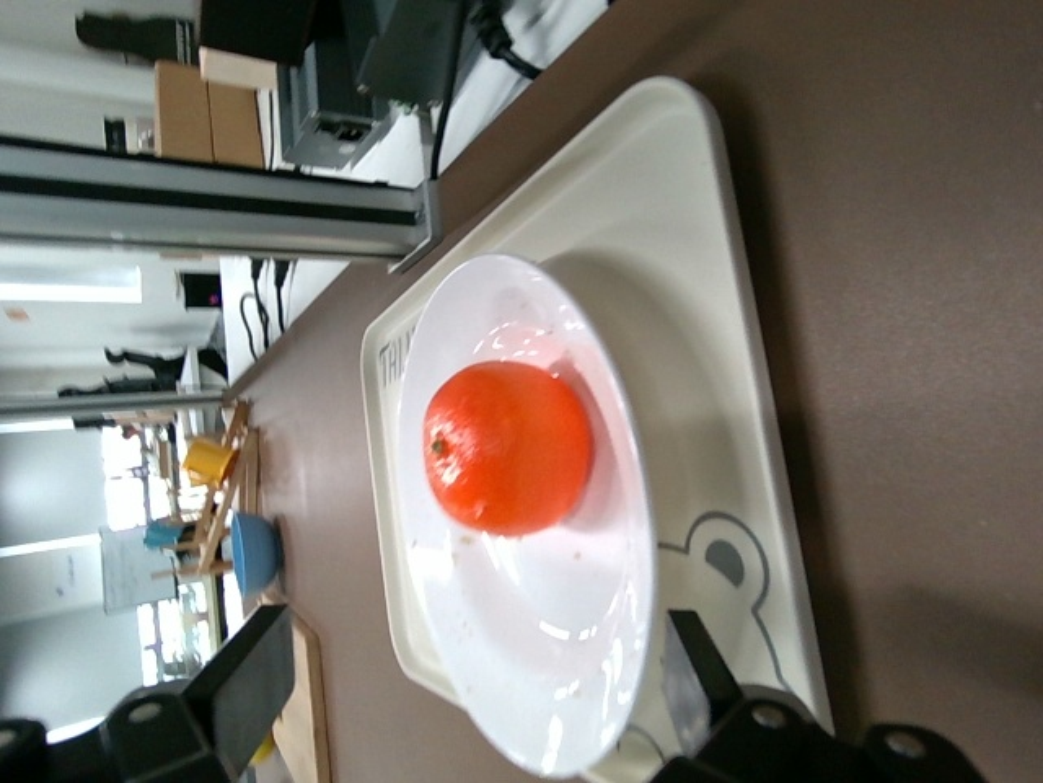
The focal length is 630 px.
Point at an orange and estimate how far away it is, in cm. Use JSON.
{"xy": [509, 444], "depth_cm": 24.6}
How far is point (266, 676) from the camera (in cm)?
13.4
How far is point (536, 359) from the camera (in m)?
0.299
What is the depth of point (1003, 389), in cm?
14.5
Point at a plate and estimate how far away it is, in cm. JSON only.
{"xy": [538, 615], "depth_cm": 30.8}
